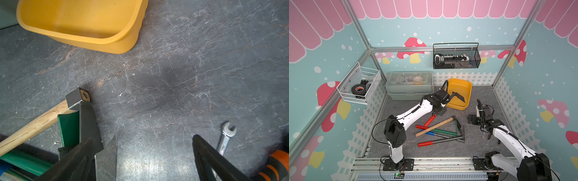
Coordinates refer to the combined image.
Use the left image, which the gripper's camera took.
<question>Is the small wrench at column 225, row 137 left or right of the robot hand?</question>
<answer>right</answer>
<question>Distance from the jaw tips to the small wrench at column 225, row 137 along the approach axis, in mm?</question>
<answer>53 millimetres</answer>
